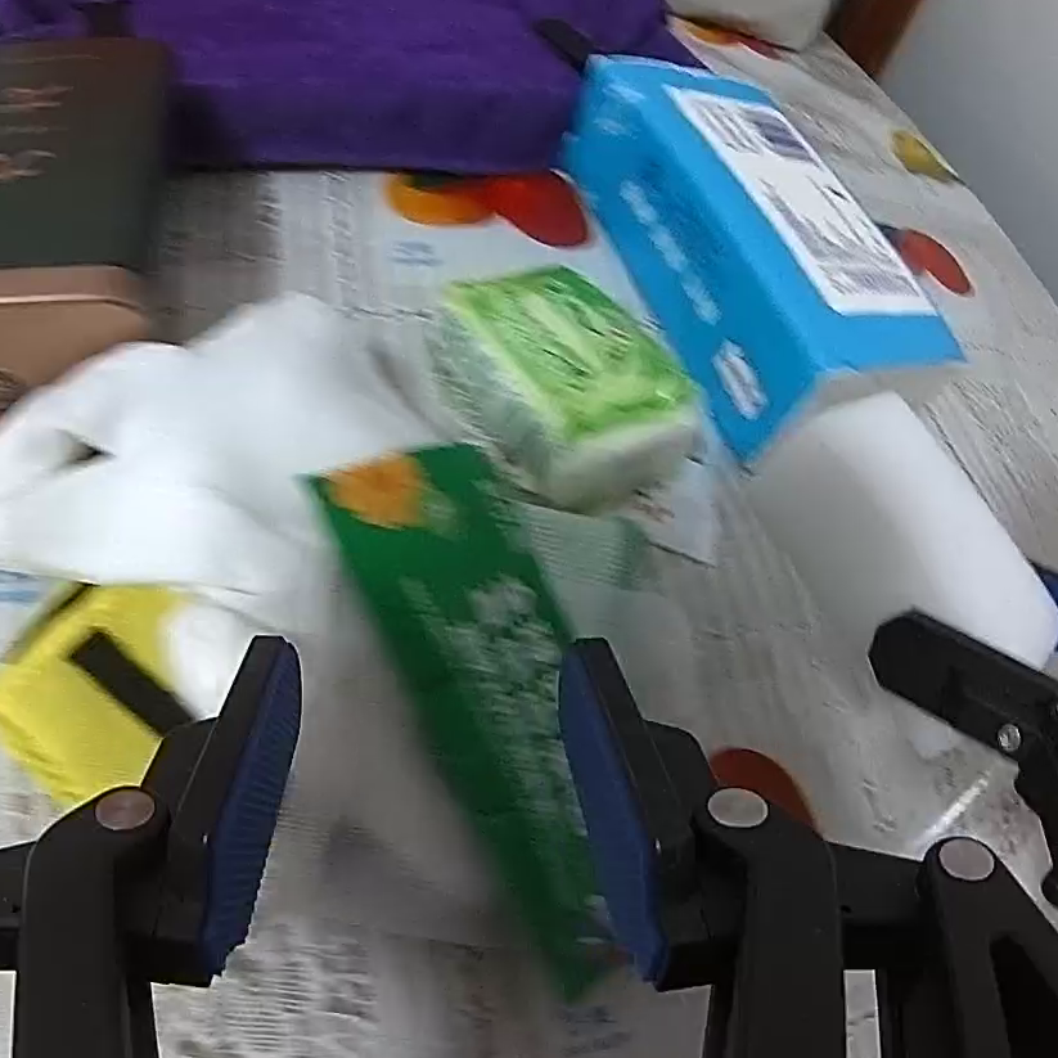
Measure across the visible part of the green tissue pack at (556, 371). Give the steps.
Physical size ≈ 8.1 cm
Endpoints: (479, 278), (654, 488)
Size in pixels = √((654 - 479)² + (488 - 278)²) = 273 px
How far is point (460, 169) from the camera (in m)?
0.29
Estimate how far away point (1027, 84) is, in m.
0.49
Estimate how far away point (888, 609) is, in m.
0.15
